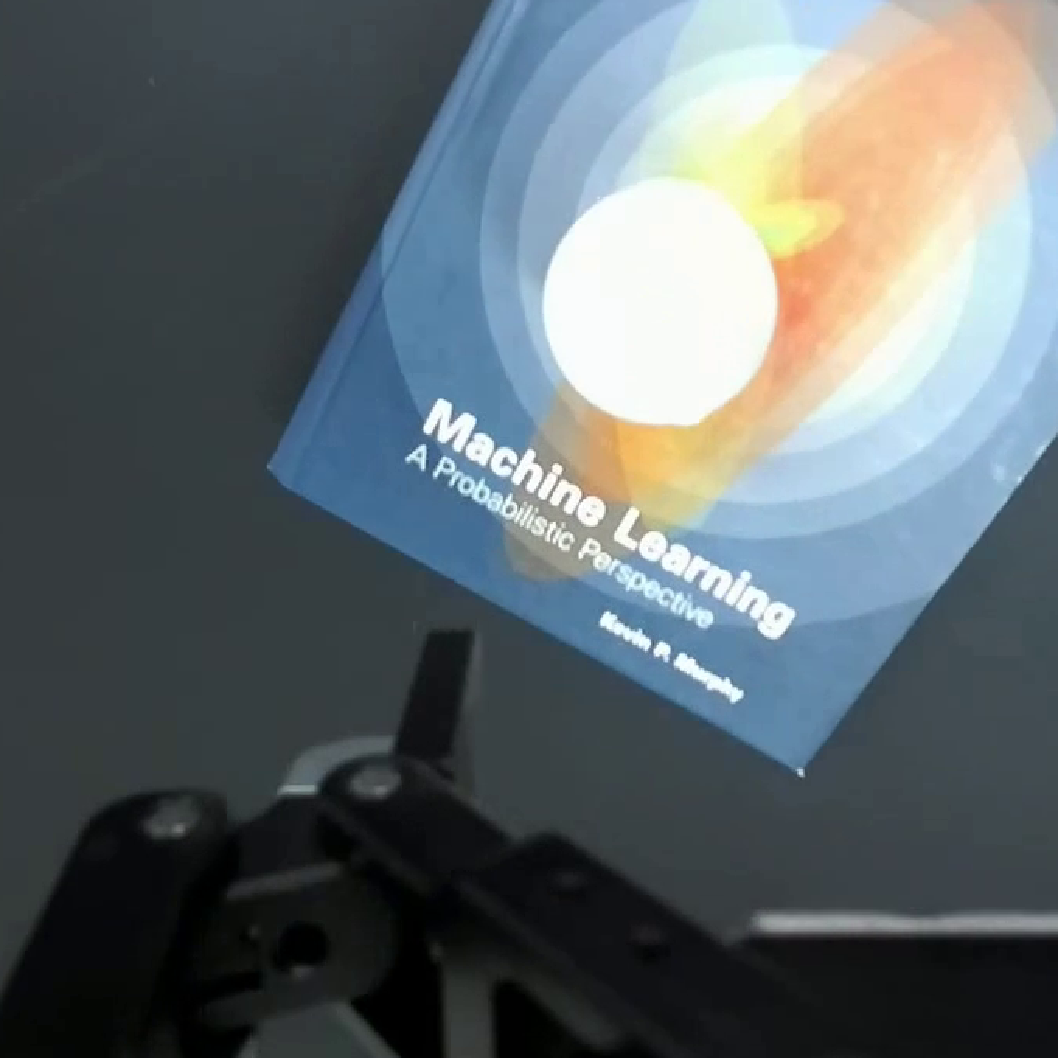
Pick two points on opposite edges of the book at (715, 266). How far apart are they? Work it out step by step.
Actual size ≈ 20.7 cm
Opposite edges: (438, 112), (1042, 448)
Size in pixels = √((1042 − 438)² + (448 − 112)²) = 691 px
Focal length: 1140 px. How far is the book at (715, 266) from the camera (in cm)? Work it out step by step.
Distance = focal length × actual size / size in pixels = 1140 × 20.7 / 691 = 34.2 cm
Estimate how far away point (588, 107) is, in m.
0.33
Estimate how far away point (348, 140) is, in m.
0.38
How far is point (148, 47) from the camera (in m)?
0.37
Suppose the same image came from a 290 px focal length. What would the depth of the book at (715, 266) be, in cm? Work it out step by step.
Distance = focal length × actual size / size in pixels = 290 × 20.7 / 691 = 8.7 cm
